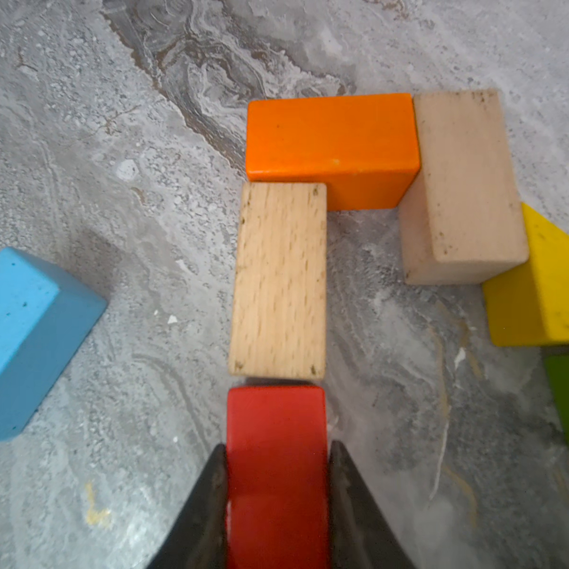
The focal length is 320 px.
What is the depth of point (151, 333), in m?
0.127
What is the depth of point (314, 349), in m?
0.093
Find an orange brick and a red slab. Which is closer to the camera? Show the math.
Orange brick: pixel (344, 143), depth ~ 10.9 cm
Red slab: pixel (275, 417), depth ~ 8.9 cm
Depths: 8.9 < 10.9
Closer: red slab
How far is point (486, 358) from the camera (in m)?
0.117
